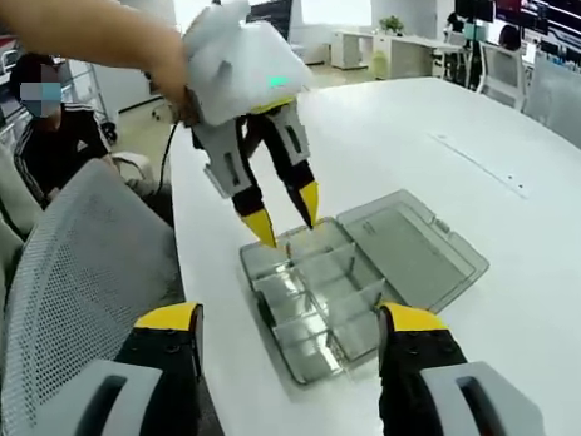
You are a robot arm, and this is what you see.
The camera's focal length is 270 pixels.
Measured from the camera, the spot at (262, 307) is 23.6 centimeters away.
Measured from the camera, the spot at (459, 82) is 320.4 centimeters away.
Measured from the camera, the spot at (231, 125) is 19.1 centimeters away.
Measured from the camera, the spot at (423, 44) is 279.9 centimeters away.
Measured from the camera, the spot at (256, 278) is 30.6 centimeters away.
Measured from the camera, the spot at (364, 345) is 23.4 centimeters away.
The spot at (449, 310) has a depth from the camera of 24.7 centimeters.
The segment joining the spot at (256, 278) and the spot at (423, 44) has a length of 401.8 centimeters.
